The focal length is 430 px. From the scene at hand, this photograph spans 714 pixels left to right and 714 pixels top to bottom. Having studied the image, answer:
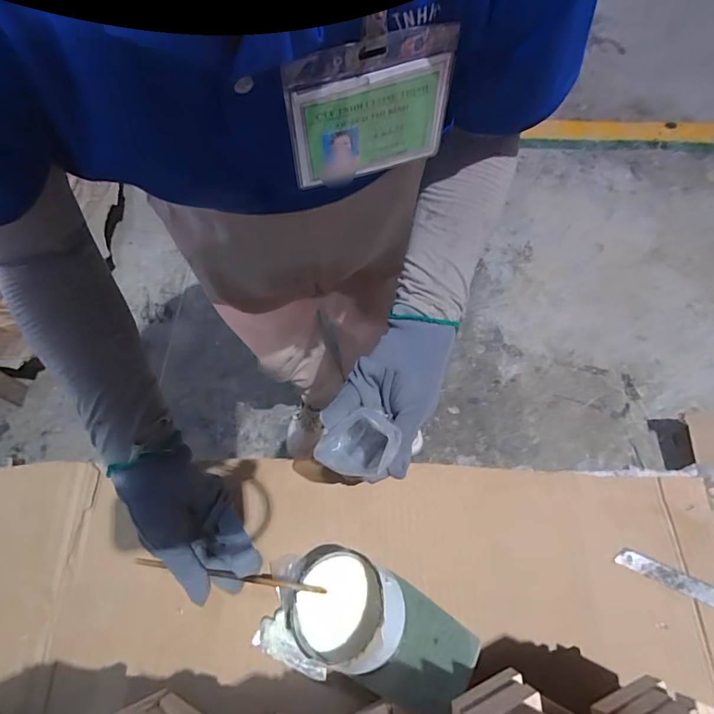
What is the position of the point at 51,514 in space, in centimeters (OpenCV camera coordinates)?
(-29.8, 15.3, 42.2)

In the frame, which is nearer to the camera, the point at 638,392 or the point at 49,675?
the point at 49,675

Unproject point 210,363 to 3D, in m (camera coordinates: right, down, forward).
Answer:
(-0.435, 0.018, 1.285)

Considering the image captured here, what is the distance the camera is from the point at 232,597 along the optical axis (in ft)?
1.294

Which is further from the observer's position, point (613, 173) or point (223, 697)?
point (613, 173)

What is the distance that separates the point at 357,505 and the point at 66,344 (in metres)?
0.294

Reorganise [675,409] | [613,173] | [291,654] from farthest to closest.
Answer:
[613,173], [675,409], [291,654]

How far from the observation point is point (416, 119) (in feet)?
0.894

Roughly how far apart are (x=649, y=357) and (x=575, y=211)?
1.956 ft

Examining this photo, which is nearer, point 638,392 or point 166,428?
point 166,428

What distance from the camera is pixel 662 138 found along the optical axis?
1764mm

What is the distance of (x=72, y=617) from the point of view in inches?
15.43

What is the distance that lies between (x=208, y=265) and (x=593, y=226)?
1463 millimetres

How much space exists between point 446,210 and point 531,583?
14.19 inches

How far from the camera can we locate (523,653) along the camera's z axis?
377mm

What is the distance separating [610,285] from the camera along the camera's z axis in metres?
1.434

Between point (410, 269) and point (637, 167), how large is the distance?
174.2 cm

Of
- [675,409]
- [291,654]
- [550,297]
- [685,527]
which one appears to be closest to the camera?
[291,654]

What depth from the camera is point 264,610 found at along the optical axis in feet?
1.302

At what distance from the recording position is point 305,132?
255mm

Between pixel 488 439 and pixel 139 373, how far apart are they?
1019 millimetres

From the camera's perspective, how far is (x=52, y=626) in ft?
1.272

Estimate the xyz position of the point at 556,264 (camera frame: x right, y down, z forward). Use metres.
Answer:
(0.669, -0.312, 1.453)
